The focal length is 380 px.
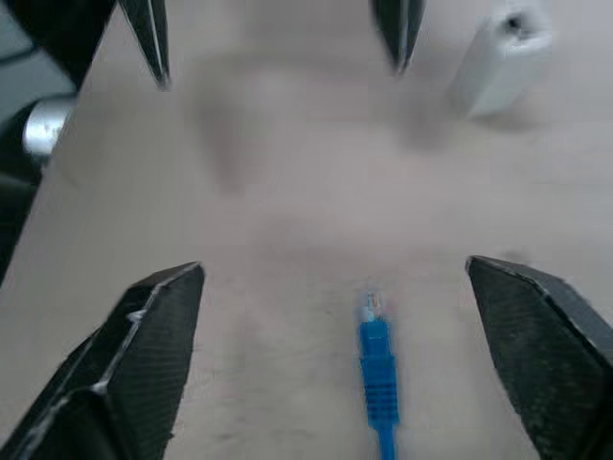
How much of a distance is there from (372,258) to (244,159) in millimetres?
63

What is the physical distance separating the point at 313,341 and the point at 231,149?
8.1 cm

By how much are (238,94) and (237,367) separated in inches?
4.31

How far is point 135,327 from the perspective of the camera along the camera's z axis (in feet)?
0.212

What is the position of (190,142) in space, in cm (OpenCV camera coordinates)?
(-4.7, -3.6, 15.3)

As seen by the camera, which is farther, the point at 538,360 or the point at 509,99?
the point at 509,99

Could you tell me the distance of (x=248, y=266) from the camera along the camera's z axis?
0.443 ft

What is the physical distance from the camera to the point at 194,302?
93mm

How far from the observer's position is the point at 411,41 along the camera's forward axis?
0.120 m

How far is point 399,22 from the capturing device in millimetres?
117

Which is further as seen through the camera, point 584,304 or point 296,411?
point 296,411

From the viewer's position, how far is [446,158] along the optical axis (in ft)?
0.497

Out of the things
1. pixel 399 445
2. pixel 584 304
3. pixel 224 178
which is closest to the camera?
pixel 584 304

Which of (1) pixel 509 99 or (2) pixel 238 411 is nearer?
(2) pixel 238 411

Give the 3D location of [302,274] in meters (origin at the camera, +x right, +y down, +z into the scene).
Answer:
(-0.001, 0.015, 0.135)

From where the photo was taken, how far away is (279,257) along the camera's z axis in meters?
0.137

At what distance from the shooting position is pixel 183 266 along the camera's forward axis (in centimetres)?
9.4

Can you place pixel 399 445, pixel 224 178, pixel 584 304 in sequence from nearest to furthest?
pixel 584 304 → pixel 399 445 → pixel 224 178

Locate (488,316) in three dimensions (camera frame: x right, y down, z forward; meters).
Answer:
(0.044, 0.020, 0.091)

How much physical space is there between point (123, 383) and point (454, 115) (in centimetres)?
15.2

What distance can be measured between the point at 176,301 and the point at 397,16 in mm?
106

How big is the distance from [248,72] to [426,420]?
0.150 meters

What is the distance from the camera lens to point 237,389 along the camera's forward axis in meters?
0.120
